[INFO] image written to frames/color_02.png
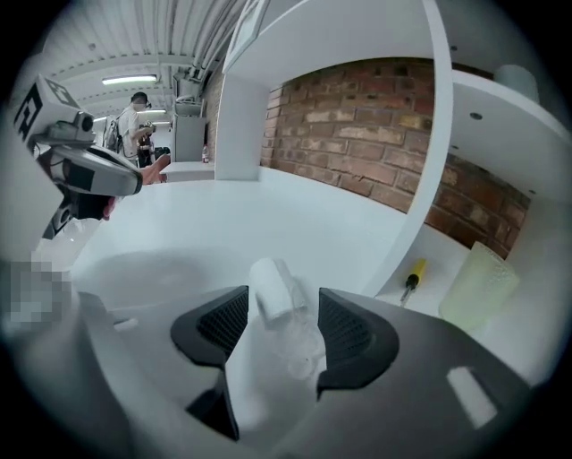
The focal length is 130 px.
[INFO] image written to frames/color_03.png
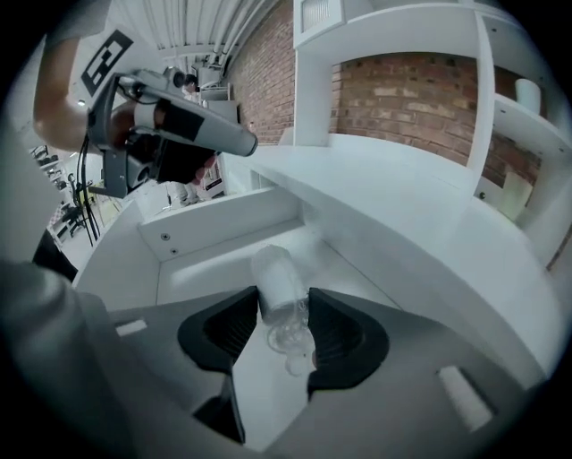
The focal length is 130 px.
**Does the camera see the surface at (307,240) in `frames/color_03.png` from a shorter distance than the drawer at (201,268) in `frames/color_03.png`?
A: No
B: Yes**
A: No

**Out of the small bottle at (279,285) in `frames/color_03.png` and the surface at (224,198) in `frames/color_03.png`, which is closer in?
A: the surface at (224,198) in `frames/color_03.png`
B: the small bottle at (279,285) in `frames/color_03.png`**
B: the small bottle at (279,285) in `frames/color_03.png`

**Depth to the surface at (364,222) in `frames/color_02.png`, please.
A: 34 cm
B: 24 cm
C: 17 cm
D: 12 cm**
A: 34 cm

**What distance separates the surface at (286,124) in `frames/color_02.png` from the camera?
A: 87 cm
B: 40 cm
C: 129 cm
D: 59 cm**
D: 59 cm

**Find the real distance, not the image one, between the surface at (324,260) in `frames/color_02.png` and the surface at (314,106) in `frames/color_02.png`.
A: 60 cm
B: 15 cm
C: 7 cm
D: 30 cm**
A: 60 cm

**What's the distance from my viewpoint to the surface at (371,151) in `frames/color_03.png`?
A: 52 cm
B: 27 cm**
A: 52 cm

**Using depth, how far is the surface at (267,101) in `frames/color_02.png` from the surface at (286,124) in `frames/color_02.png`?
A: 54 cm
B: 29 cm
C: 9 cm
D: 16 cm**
D: 16 cm

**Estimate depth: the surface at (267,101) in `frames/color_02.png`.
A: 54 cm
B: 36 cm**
A: 54 cm

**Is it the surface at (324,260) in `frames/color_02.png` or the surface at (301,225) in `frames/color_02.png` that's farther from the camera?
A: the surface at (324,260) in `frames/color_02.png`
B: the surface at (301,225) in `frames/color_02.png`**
B: the surface at (301,225) in `frames/color_02.png`

